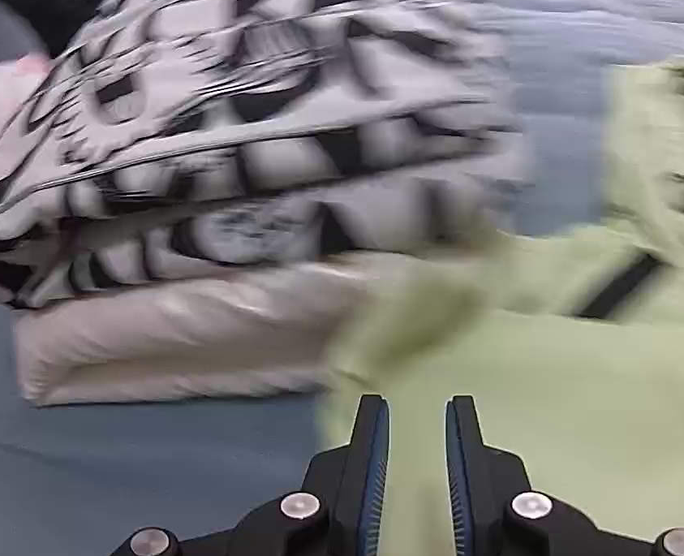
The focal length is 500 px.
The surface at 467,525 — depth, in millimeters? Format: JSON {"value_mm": 76}
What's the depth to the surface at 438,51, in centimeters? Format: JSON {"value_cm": 23.0}
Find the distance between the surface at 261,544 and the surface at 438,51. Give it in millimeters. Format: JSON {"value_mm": 229}
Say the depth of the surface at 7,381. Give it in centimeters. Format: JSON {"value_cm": 28.7}
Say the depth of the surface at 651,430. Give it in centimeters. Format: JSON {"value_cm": 20.3}
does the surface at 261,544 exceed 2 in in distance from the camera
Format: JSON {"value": true}
